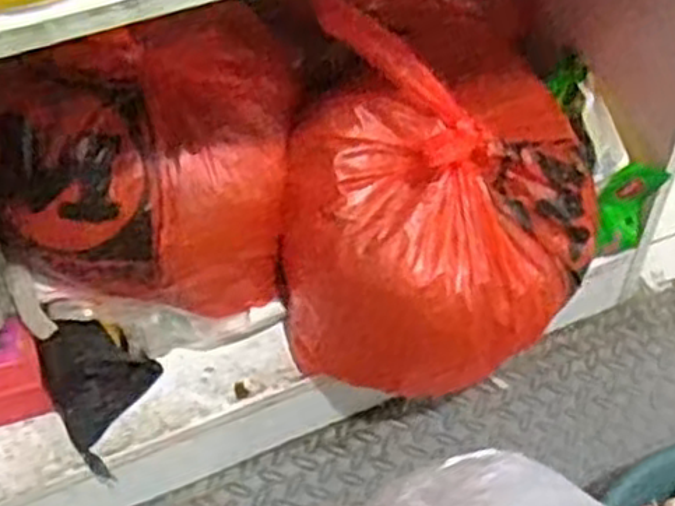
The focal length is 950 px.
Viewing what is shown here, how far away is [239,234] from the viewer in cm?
75.3

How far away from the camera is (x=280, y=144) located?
0.759m

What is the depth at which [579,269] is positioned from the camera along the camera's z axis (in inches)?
30.83

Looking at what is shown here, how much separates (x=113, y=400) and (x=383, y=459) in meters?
0.244

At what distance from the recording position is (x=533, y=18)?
894 millimetres

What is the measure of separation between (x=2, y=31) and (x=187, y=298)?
13.53 inches

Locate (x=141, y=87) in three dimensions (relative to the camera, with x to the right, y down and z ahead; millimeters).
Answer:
(-142, -120, 706)

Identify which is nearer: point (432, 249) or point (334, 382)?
point (432, 249)

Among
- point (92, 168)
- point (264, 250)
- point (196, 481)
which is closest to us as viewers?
point (92, 168)

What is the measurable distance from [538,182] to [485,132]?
71mm

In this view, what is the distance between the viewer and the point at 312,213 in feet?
2.439

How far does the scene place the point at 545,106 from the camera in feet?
2.685

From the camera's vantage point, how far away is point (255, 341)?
840 mm

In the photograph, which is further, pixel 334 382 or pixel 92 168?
pixel 334 382

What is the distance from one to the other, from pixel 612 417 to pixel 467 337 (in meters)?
0.240

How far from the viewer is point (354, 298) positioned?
0.735m

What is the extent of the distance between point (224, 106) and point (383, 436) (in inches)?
13.46

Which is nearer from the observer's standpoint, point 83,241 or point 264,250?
point 83,241

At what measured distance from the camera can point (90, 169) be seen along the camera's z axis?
2.252 ft

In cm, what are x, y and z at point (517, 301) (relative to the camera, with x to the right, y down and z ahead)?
(14.4, 3.9, 74.9)

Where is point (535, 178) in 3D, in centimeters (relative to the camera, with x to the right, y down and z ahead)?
(16.2, -6.1, 76.4)

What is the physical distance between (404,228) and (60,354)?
0.299 meters

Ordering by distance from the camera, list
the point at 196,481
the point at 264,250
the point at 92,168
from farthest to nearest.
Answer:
the point at 196,481 > the point at 264,250 > the point at 92,168
